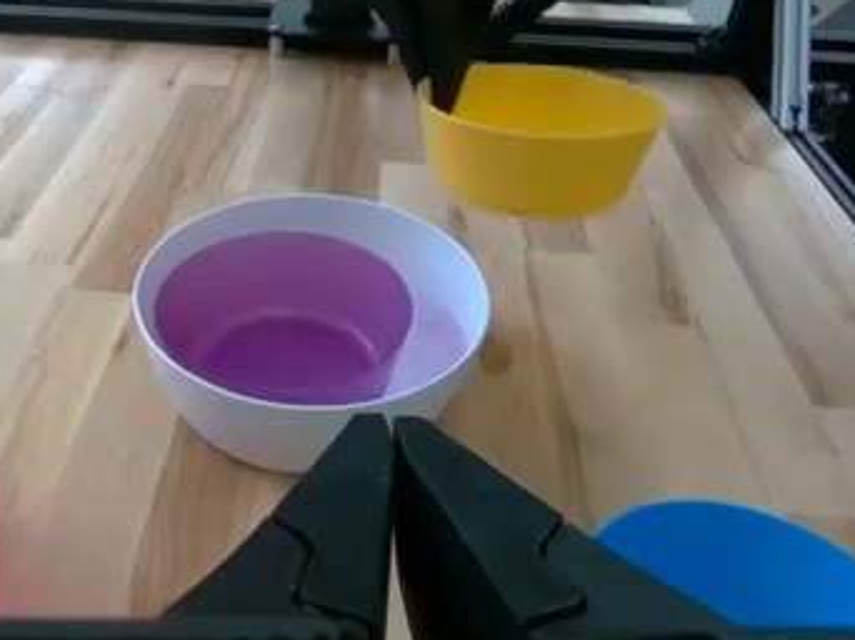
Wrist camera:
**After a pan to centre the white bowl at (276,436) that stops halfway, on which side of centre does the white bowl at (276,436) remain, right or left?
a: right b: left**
b

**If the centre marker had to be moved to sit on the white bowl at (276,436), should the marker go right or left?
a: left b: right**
a

